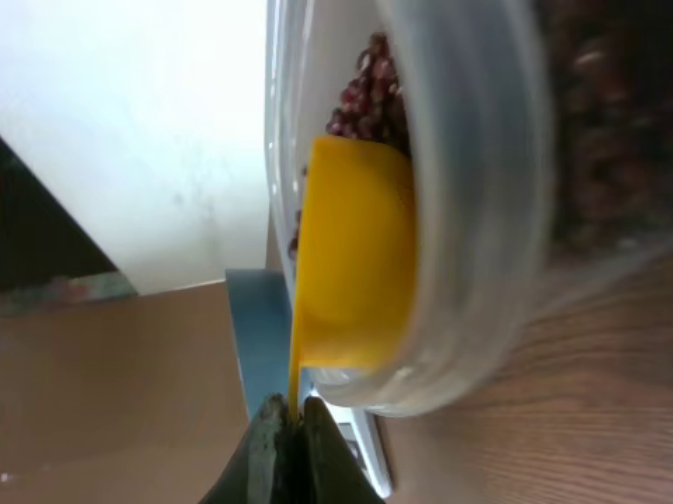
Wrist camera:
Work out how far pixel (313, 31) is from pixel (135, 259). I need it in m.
1.010 m

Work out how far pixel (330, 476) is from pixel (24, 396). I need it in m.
1.389 m

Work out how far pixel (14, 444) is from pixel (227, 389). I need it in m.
0.551 m

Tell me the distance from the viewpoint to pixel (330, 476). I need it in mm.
61 mm

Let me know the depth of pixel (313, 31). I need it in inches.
5.5 in

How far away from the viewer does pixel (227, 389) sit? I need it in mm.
1193 mm

